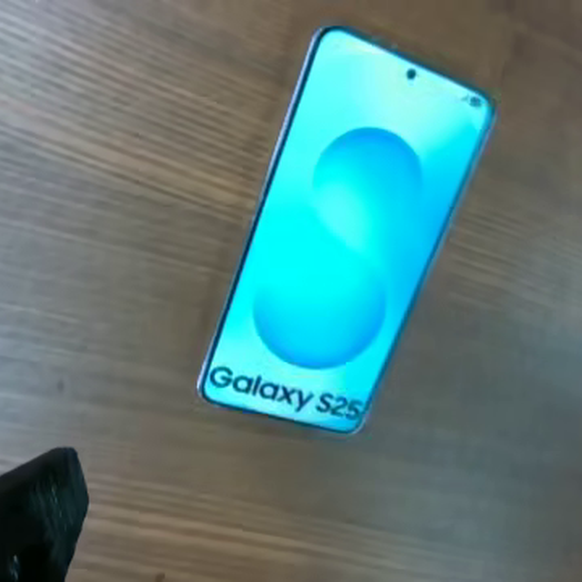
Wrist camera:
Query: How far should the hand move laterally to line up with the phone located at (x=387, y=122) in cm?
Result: 1.5 cm right.
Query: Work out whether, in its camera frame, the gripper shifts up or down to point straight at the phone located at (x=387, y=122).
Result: Up.
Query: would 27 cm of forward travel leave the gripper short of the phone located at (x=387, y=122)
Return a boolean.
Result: False
